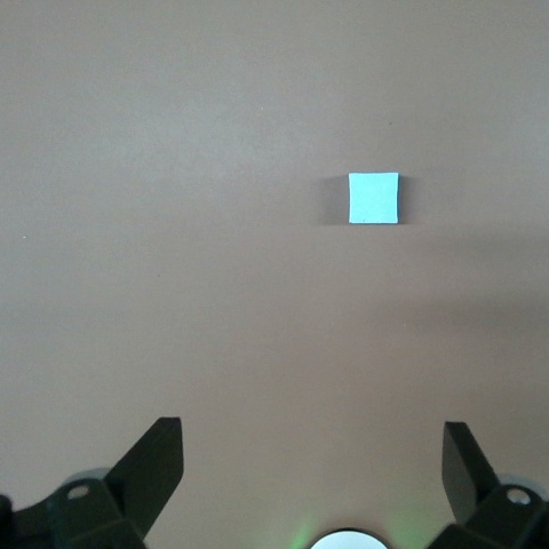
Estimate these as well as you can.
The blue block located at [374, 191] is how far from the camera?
About 535 millimeters.

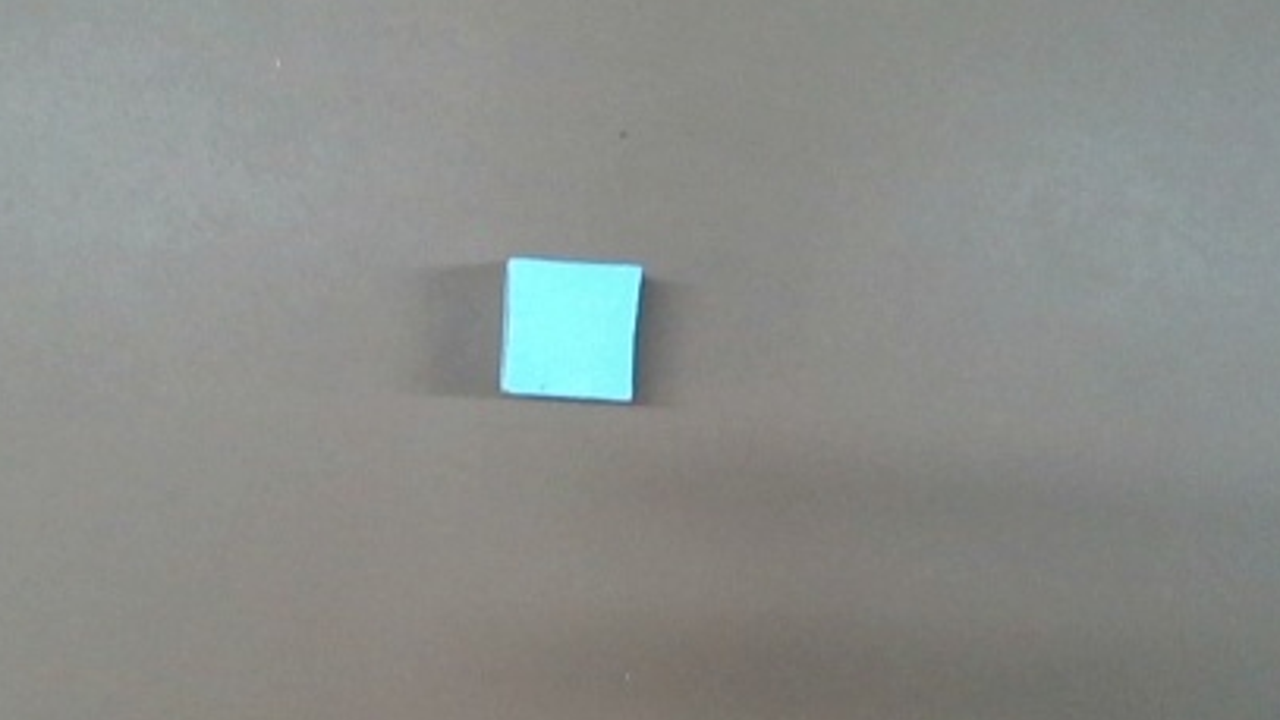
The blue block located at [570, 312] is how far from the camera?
About 547 millimeters.

